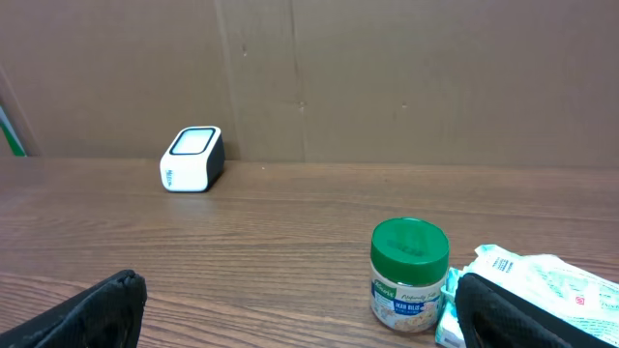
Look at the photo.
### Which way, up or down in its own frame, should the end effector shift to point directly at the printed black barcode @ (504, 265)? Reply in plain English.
To aim directly at the printed black barcode @ (504, 265), the end effector must shift, in its own frame, down.

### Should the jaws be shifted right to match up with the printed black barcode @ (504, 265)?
Yes.

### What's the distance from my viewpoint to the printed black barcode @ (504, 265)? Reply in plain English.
The printed black barcode @ (504, 265) is at a depth of 26.3 cm.

